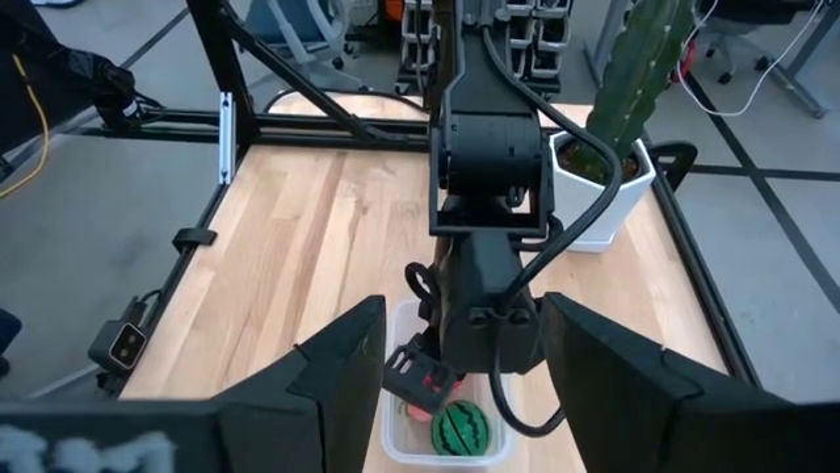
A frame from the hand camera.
[INFO] jaw tips to the green striped watermelon ball forward along the approach axis: 23.2 cm
[INFO] Up or down in image to aim the jaws at the green striped watermelon ball: down
